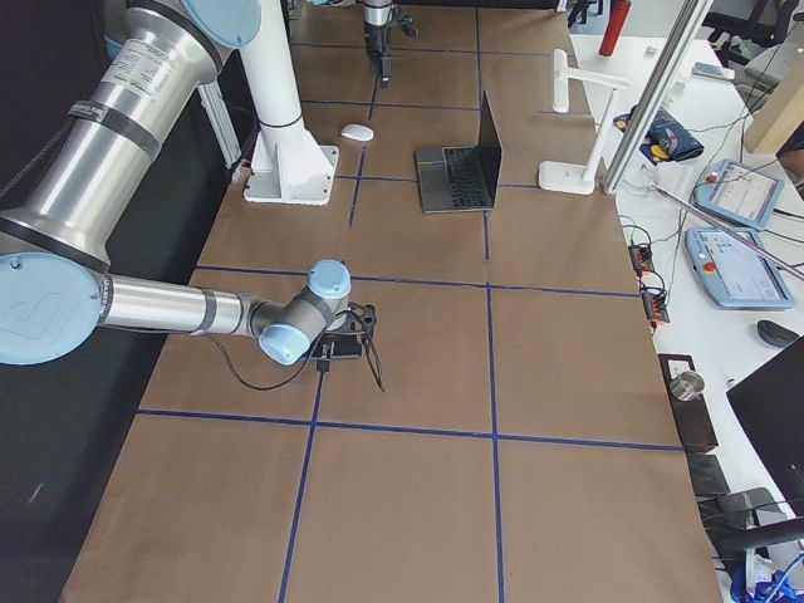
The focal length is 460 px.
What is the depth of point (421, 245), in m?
1.319
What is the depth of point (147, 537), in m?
0.897
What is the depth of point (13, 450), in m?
0.808
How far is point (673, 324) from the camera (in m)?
1.294
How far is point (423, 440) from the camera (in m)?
1.003
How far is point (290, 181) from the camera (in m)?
1.416
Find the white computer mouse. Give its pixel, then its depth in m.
(349, 131), 1.586 m
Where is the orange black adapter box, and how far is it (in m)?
(642, 258), 1.379 m
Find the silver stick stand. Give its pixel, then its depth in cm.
(736, 234), 143.2 cm
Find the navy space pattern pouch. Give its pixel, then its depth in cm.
(667, 138), 172.3 cm
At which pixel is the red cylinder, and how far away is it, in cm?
(613, 27), 204.3 cm
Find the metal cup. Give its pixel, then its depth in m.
(685, 386), 1.082 m
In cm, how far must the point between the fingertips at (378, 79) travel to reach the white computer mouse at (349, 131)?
23.3
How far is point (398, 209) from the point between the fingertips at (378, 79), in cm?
39.5
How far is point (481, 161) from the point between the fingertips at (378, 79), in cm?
41.0
